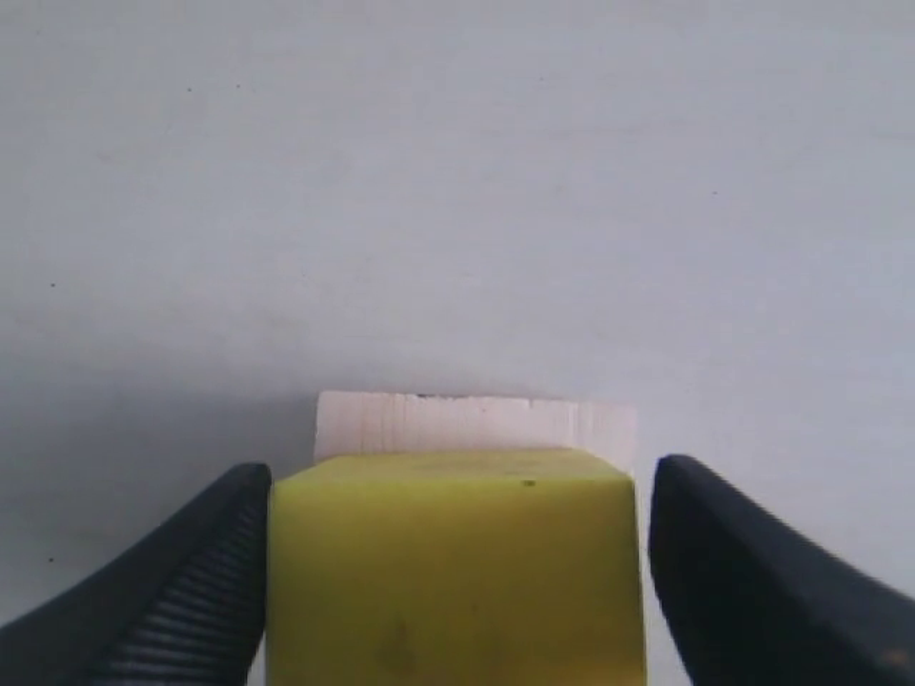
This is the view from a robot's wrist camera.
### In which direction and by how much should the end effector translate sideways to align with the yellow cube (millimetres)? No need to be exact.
Left: 4 millimetres.

